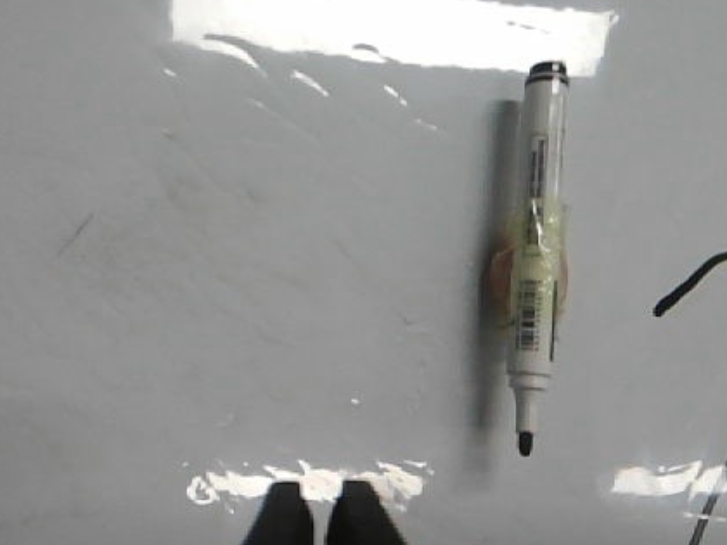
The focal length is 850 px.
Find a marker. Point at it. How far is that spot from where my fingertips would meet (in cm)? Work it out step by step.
Where the fingertips would meet: at (321, 541), depth ≈ 11.6 cm
Marker: at (537, 225), depth ≈ 28.9 cm
Ahead = object depth - fingertip depth = 28.9 - 11.6 = 17.3 cm
Right of the fingertips ≈ 7.2 cm
Down from the fingertips ≈ -5.8 cm
Distance = √(ahead² + right² + down²) = √(17.3² + 7.2² + (-5.8)²) = 19.6 cm
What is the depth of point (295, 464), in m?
0.275
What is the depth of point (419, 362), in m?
0.290
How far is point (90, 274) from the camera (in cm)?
26.2
